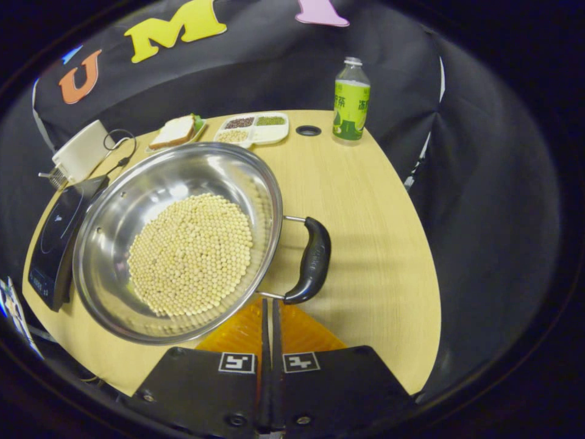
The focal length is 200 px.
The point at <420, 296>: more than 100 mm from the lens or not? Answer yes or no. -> Yes.
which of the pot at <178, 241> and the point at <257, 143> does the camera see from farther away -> The point at <257, 143>.
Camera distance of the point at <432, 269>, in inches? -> 7.9 in.
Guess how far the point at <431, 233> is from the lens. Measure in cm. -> 74.6 cm.
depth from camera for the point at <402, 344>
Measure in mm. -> 146 mm.
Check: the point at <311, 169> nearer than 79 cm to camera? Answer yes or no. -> Yes.
